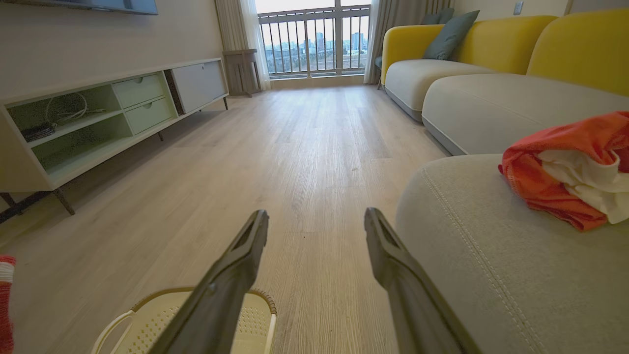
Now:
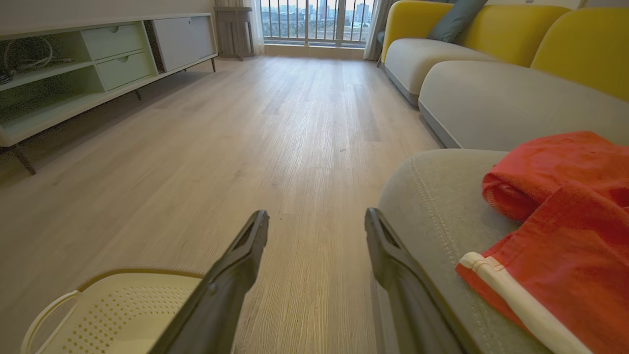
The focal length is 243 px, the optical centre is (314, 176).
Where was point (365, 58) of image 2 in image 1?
[366, 82]
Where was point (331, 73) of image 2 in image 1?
[335, 99]
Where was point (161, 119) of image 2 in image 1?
[183, 156]
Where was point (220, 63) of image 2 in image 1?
[232, 101]
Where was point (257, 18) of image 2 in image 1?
[262, 57]
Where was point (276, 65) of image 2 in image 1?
[283, 97]
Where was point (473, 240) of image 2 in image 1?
[486, 229]
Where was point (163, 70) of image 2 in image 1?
[182, 112]
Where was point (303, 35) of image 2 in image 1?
[305, 68]
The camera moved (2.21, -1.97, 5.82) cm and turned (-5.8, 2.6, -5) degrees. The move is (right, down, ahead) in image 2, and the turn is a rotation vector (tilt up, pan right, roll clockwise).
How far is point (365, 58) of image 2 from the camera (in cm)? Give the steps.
Same point in image 1: (366, 82)
Lens distortion: small
Corrected for the turn = (366, 82) rotated by (5.8, -2.6, 5) degrees = (366, 58)
Disparity in x = 366 - 365 = 1 px, too small to triangulate
Depth ~ 339.9 cm
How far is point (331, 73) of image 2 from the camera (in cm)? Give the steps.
Same point in image 1: (335, 99)
Lens distortion: small
Corrected for the turn = (335, 99) rotated by (5.8, -2.6, 5) degrees = (332, 73)
Disparity in x = 332 - 331 = 1 px, too small to triangulate
Depth ~ 260.4 cm
